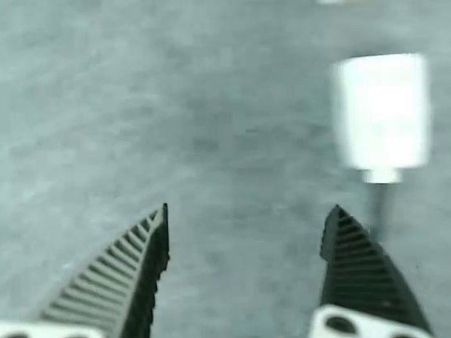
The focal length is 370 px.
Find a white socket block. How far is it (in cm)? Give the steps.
Position in the image: (381, 95)
Opposite edges: (380, 55), (386, 182)
Span in the image = √((386 - 380)² + (182 - 55)²) = 127 px
True span ≈ 5.7 cm
Distance from the camera = focal length × true span / span in the image = 370 × 5.7 / 127 = 16.6 cm
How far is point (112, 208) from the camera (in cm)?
17.8
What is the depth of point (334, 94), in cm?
18.1
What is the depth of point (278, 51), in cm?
18.1
